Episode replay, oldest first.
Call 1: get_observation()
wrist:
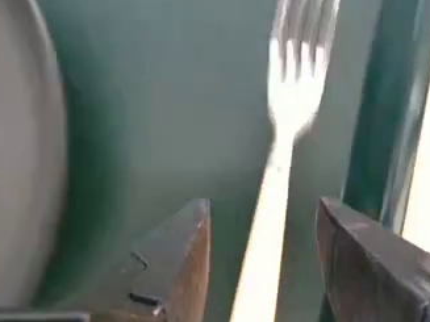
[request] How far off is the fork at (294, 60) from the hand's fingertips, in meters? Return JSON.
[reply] {"value_m": 0.080}
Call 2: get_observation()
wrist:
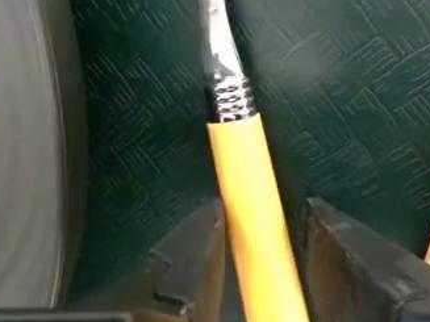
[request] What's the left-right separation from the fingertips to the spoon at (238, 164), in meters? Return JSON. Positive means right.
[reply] {"right_m": -0.010}
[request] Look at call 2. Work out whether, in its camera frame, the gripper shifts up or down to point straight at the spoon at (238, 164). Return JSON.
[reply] {"value": "up"}
